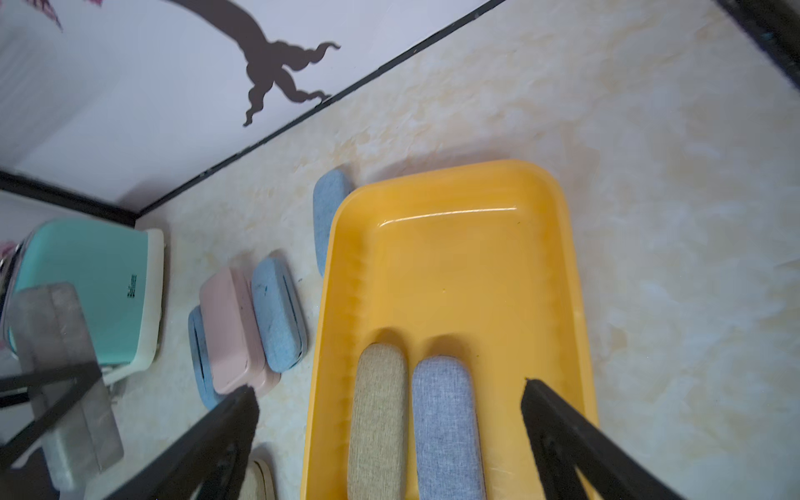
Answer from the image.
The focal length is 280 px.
- Is the yellow storage box at (437, 178) left or right of the robot hand?
- Right.
- Along the tool's pointing axis, how far past the tip is the yellow storage box at (437, 178) in mm?
- 252 millimeters.
- In the gripper's own frame, what's the up/down move from the current aim to the yellow storage box at (437, 178) in mm?
- 8 millimeters up.
